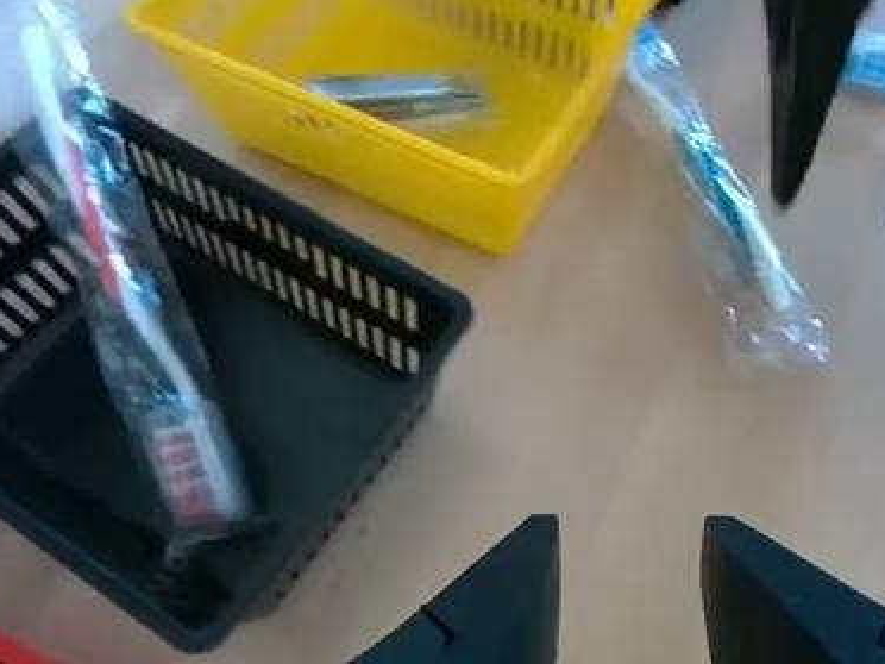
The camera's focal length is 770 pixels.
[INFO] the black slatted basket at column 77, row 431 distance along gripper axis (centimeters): 13.4
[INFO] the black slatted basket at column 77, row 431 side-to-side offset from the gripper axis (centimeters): 16.6 to the left
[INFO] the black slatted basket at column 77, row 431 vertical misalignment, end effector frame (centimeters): 3.4 down
